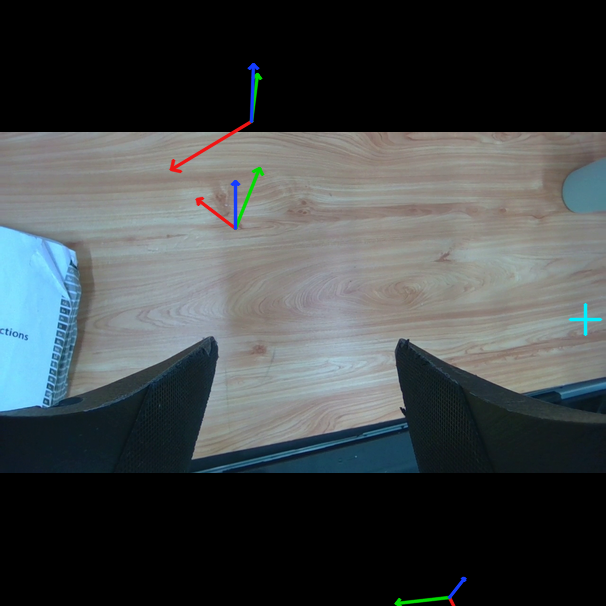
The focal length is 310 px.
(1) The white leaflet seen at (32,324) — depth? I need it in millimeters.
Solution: 290mm.
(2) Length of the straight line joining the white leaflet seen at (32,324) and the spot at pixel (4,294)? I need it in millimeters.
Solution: 37mm.
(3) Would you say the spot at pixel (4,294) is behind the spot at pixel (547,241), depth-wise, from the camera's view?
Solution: No.
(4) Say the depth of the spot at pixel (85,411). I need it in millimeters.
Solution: 62mm.
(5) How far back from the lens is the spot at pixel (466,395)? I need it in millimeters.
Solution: 82mm.
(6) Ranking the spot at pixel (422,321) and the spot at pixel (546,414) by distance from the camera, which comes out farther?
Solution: The spot at pixel (422,321).
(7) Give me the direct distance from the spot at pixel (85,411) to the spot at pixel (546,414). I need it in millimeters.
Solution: 94mm.
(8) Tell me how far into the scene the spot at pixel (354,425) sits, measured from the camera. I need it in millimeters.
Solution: 388mm.
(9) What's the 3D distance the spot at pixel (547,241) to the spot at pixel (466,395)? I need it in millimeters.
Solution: 476mm.
